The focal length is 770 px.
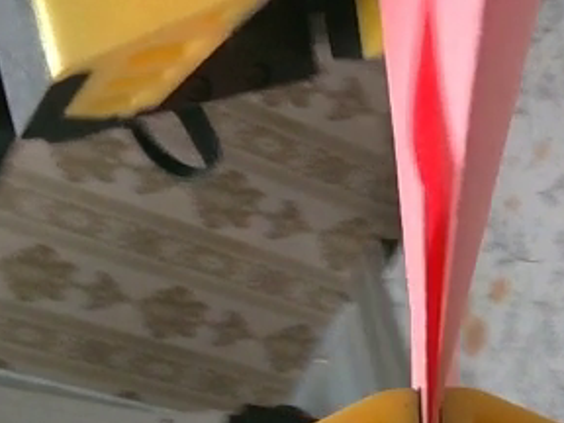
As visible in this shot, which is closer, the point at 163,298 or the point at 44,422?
the point at 44,422

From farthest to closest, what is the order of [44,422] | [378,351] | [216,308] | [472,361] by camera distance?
[216,308] > [378,351] > [472,361] > [44,422]

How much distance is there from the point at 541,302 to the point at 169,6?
0.43m

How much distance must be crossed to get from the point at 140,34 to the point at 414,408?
0.06 m

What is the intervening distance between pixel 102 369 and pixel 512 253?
0.49 meters

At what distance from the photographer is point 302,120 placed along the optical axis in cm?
73.1

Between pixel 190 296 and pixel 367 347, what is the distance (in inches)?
7.82

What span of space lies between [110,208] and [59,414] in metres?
0.32

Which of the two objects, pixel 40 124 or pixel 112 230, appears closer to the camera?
pixel 40 124

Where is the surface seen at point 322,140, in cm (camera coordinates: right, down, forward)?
(3.9, -6.9, 74.2)

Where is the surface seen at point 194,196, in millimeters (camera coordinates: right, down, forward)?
(-81, -16, 765)

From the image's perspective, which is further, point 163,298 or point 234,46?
point 163,298

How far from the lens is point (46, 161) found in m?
0.74

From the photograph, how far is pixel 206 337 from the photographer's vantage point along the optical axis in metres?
0.85

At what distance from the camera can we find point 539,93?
56.9 cm

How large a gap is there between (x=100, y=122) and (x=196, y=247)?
2.113 ft

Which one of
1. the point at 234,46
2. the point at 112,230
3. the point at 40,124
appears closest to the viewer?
the point at 40,124

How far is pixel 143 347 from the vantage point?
2.779 ft

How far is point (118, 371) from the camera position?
2.821 ft

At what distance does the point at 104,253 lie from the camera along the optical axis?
78.9 cm

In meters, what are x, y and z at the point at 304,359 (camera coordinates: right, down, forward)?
(0.027, 0.161, 0.868)

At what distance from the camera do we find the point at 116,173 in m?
0.75

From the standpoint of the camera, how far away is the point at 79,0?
11.0 cm
